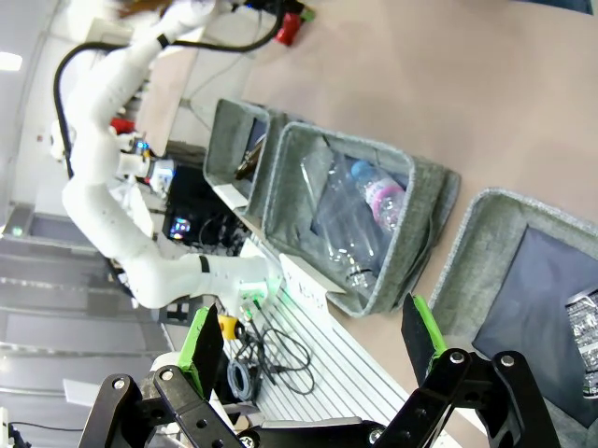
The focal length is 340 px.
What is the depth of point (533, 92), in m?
0.342
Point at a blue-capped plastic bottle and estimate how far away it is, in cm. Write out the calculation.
Location: (378, 189)
Edge pixels: (366, 201), (397, 184)
Apparent size = √((397 - 366)² + (201 - 184)²) = 35 px
Actual size ≈ 5.0 cm
Distance = focal length × actual size / apparent size = 340 × 5.0 / 35 = 48.6 cm
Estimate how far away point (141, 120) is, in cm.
229.0
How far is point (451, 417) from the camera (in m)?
0.379
